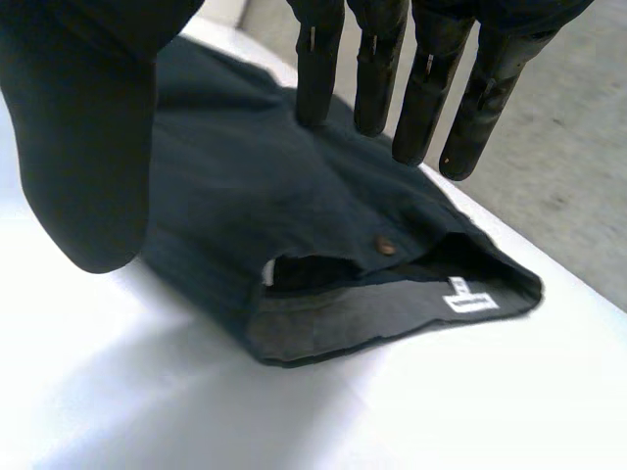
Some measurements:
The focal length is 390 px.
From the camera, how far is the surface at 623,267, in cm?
55.6 cm
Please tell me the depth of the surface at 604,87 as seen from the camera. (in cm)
53.8 cm
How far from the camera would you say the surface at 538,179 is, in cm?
60.3 cm
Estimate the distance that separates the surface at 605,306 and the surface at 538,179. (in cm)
20.7 cm
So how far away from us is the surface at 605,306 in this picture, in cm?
53.3 cm
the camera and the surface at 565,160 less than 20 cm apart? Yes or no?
no
